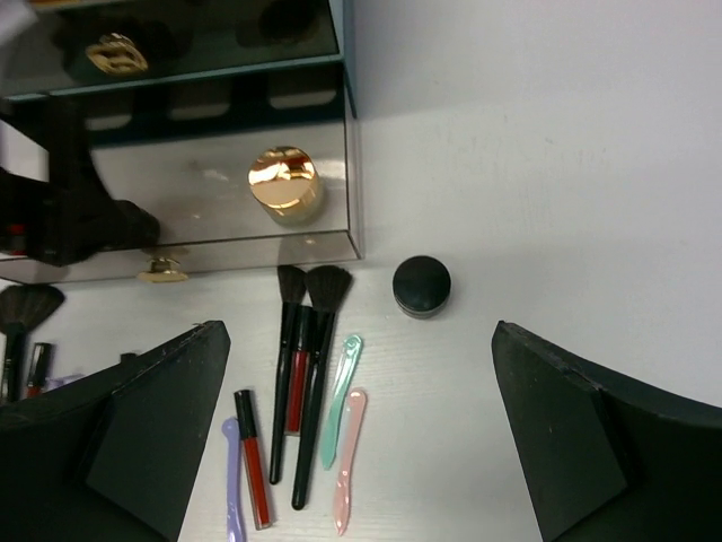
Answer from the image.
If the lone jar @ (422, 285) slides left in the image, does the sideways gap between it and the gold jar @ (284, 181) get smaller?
yes
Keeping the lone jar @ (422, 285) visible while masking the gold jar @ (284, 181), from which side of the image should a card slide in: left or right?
left
